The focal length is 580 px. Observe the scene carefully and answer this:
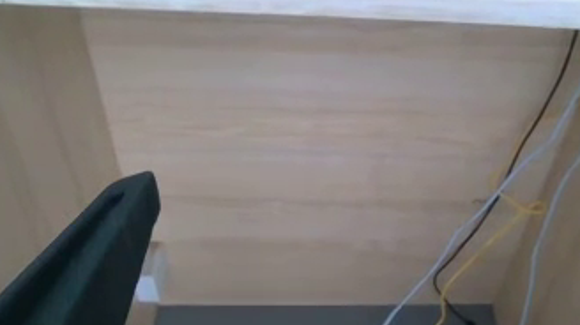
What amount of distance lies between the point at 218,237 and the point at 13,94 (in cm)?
53.5

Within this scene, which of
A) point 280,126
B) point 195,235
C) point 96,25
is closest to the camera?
point 96,25

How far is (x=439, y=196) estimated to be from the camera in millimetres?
1028

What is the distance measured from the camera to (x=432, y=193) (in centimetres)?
102.1

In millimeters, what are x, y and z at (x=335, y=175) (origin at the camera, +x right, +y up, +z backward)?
(79, -24, -994)

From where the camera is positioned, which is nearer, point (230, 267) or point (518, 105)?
point (518, 105)

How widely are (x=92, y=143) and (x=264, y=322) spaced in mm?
552

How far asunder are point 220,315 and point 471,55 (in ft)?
2.401

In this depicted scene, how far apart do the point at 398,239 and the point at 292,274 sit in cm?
22.5

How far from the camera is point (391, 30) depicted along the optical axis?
829 millimetres

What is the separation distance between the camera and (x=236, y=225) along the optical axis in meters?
1.073

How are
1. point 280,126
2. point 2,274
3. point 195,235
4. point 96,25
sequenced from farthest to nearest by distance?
point 195,235
point 280,126
point 96,25
point 2,274

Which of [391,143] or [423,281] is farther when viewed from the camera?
[423,281]

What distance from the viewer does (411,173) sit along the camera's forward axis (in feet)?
3.258

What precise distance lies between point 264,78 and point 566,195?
51.9cm

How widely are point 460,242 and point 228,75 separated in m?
0.549

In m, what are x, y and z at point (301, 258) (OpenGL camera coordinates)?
(0.026, -0.188, -1.134)

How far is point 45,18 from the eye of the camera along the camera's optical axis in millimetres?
712

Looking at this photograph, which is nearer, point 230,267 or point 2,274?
point 2,274

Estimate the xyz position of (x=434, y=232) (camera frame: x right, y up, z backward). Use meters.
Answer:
(0.273, -0.132, -1.084)

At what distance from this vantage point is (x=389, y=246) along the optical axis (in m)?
1.111

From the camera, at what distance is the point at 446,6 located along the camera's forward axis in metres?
0.264

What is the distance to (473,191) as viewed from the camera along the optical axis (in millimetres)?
1018
